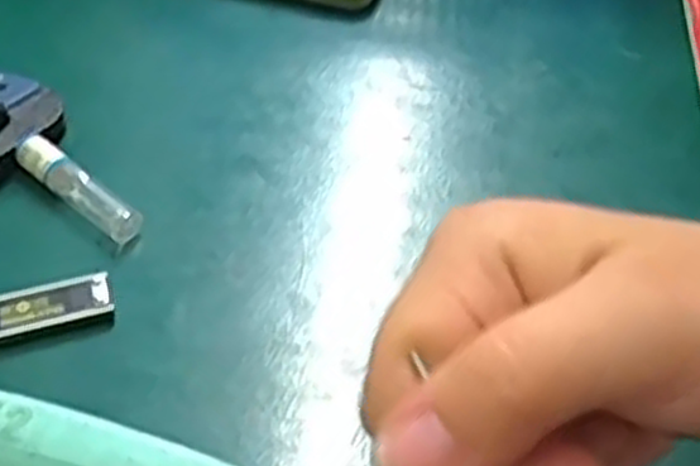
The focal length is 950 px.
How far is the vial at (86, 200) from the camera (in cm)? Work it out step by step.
Endpoints: (21, 142), (136, 238)
Actual size ≈ 5.4 cm
Size in the image = √((136 - 21)² + (238 - 142)²) = 150 px
Distance = focal length × actual size / size in the image = 950 × 5.4 / 150 = 34.2 cm
